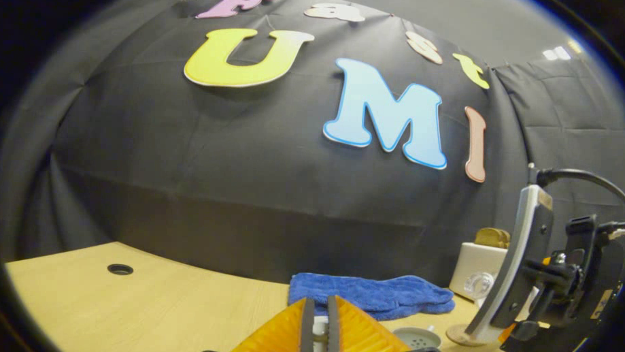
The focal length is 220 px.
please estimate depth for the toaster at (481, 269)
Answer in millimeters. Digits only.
377
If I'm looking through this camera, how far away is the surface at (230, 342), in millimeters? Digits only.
180
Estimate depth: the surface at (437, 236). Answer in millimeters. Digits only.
526
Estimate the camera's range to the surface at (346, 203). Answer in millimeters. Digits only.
499
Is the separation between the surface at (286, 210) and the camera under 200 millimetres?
no
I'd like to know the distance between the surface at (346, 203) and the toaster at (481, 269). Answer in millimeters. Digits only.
413
